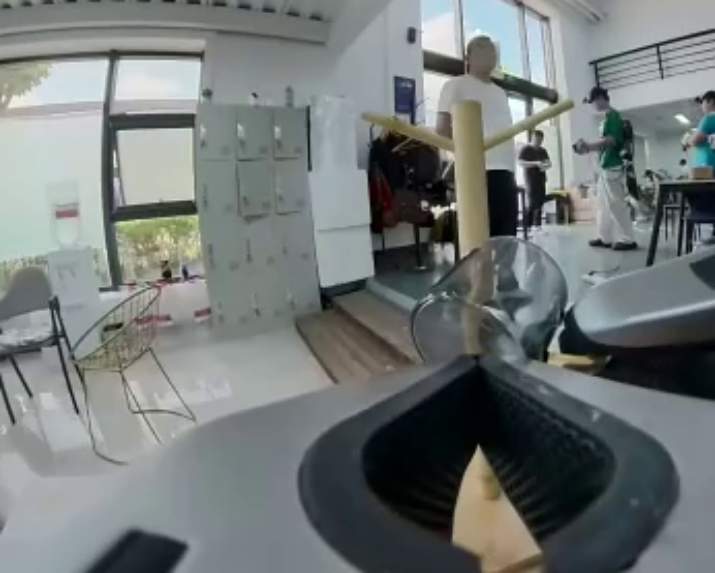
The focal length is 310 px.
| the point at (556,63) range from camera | 4.25 metres |
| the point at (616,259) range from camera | 2.22 metres |
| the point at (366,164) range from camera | 3.17 metres |
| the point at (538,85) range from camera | 4.37 metres |
